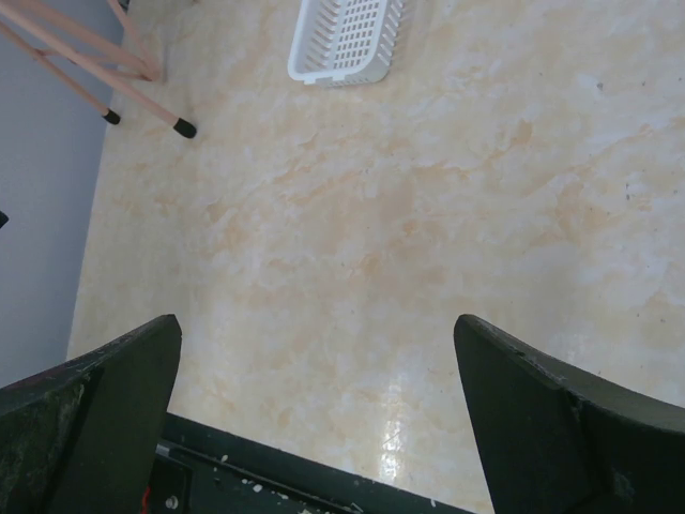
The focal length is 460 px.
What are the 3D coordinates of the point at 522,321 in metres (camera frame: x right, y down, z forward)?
(0.127, 0.046, 0.328)

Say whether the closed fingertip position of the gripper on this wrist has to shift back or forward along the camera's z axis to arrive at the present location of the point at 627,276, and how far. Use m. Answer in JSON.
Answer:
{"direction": "forward", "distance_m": 0.148}

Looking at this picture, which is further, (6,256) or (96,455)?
(6,256)

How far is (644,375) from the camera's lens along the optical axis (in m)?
0.282

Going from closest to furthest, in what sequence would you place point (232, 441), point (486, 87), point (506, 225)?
point (506, 225) → point (486, 87) → point (232, 441)

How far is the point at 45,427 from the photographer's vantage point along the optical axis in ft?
0.245

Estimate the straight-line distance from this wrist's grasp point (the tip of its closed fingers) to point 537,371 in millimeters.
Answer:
71

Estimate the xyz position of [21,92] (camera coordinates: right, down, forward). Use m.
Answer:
(-0.503, -0.258, 0.705)

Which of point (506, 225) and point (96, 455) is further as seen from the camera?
point (506, 225)

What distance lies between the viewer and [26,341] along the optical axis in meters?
0.710

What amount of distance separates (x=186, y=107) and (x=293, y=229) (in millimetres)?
290

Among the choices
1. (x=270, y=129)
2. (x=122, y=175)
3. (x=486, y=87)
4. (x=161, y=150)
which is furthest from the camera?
(x=122, y=175)

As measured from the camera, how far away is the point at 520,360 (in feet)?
0.338

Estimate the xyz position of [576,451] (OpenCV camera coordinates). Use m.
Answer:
(0.040, 0.033, 0.079)

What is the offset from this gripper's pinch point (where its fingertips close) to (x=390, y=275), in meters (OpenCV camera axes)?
(0.049, -0.006, 0.248)

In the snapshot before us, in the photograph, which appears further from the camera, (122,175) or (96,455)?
(122,175)

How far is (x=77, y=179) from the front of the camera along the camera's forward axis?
30.45 inches

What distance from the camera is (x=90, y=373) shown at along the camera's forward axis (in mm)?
91

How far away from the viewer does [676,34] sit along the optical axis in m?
0.306

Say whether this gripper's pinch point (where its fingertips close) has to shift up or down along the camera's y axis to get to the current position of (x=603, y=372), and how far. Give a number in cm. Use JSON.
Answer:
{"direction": "down", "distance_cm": 5.1}

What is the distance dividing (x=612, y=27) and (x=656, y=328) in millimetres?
210

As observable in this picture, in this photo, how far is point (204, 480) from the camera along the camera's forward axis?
479 millimetres

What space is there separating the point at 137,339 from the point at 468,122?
1.097ft

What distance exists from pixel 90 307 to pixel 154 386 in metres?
0.655

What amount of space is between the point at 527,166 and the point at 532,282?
0.284ft

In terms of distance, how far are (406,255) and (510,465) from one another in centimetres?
29.1

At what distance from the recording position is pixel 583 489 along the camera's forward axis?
7.6 cm
